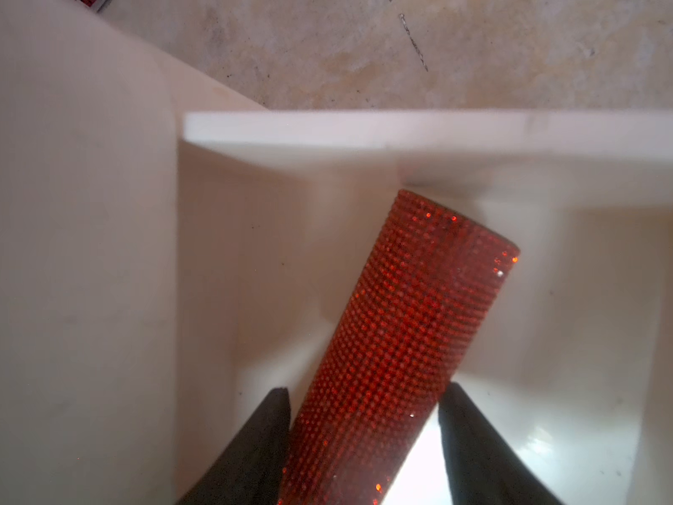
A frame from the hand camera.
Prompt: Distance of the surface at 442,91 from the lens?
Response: 0.18 m

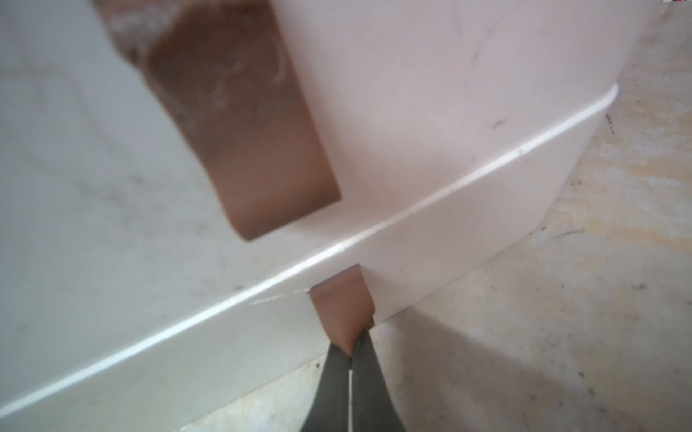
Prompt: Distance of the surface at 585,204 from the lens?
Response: 0.15 m

